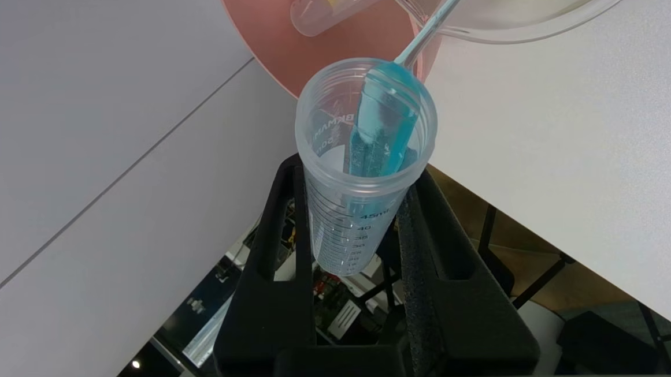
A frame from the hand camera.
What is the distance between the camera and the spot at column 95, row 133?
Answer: 11.8 in
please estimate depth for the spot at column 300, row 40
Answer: 10.7 in
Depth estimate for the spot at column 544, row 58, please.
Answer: 8.6 in
